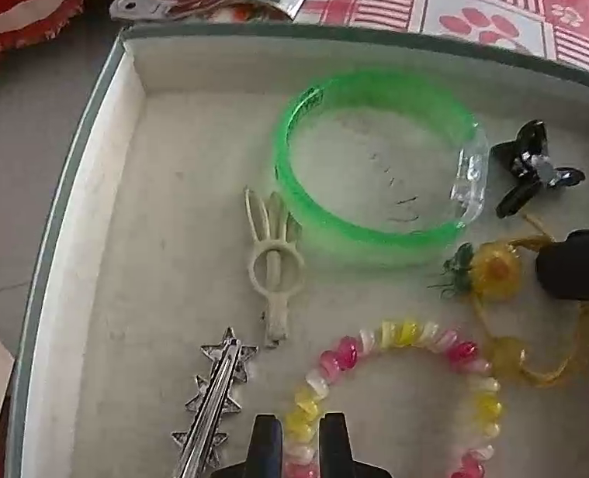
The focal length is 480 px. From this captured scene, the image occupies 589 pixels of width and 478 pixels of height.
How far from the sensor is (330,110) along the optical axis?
180 mm

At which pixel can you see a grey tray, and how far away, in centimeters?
[79,210], 14.5 centimeters

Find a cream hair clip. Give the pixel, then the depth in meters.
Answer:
[275,265], 0.153 meters

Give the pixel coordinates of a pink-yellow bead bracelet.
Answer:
(469, 352)

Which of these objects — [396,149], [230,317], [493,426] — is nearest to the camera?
[493,426]

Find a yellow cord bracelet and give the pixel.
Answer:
(498, 269)

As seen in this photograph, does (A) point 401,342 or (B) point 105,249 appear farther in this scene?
(B) point 105,249

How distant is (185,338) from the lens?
0.148 meters

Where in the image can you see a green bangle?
(297, 194)

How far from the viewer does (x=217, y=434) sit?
13.4 cm

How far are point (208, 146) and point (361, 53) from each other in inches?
2.61

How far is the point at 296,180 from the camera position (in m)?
0.153

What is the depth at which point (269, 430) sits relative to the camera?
0.107 metres

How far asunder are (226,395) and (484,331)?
0.084m

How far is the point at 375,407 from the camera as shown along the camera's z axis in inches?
5.38

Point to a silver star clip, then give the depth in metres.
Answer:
(212, 403), 0.135 metres

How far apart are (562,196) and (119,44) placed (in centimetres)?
17.8

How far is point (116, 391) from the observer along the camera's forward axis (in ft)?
0.465

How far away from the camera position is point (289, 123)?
0.162 meters

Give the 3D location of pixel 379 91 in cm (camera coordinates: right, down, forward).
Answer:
(3.2, -5.7, 17.7)

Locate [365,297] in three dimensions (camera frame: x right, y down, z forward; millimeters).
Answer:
(23, 18, 151)

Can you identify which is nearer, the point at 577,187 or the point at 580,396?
the point at 580,396

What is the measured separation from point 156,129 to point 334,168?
0.072 metres
